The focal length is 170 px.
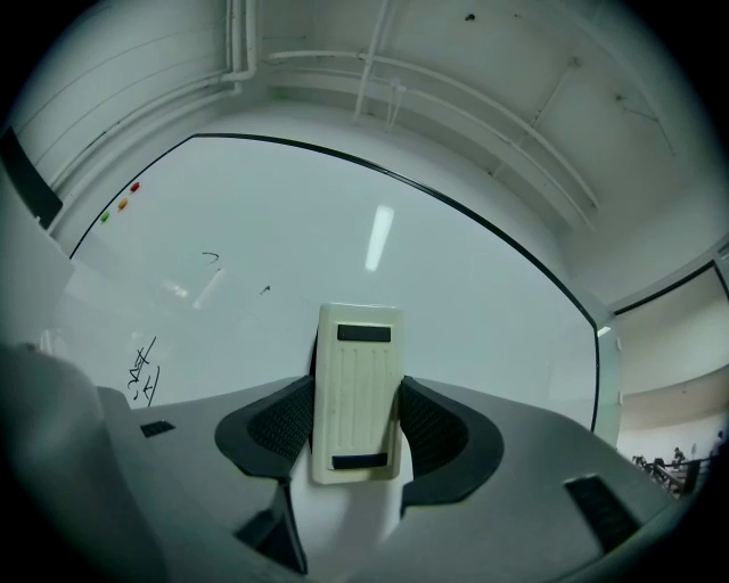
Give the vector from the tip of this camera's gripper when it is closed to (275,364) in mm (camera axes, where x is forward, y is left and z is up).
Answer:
(6, 56, -1)

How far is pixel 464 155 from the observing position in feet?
4.38

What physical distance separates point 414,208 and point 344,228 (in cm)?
9.9

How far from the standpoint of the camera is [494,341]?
14.4cm

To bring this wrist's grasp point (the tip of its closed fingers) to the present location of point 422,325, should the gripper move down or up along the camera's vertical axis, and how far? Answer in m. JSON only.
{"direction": "up", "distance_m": 0.024}

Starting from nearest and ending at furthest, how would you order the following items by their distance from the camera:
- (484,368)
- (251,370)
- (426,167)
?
(251,370) < (484,368) < (426,167)

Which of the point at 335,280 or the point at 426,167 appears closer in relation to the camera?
the point at 335,280

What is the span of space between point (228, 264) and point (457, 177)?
1.56 m

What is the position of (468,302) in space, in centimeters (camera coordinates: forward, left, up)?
(15.8, -10.8, -1.2)

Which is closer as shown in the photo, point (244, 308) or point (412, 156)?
point (244, 308)

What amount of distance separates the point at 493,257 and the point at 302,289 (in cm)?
23.4

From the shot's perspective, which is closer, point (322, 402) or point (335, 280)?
point (322, 402)

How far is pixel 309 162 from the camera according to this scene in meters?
0.23

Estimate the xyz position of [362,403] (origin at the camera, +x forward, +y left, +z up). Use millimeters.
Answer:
(83, 0, -61)

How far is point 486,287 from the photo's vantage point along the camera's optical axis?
0.17 metres

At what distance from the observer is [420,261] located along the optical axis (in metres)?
0.17

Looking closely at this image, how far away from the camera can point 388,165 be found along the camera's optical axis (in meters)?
0.91

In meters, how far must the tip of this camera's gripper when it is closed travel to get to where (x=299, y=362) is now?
0.04

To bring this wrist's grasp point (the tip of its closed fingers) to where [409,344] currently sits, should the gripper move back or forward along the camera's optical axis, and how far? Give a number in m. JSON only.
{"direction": "forward", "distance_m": 0.027}

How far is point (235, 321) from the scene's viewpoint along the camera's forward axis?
0.12 meters

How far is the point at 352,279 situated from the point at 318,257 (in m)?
0.04

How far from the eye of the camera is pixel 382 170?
0.24 m

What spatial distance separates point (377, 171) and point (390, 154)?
1.06 meters

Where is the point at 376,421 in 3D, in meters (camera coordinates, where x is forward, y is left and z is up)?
(0.081, -0.008, -0.072)

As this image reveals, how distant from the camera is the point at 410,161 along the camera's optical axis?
1.01m

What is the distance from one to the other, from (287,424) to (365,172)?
292 mm

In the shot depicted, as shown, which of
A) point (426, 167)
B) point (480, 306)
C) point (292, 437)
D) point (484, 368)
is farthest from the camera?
point (426, 167)
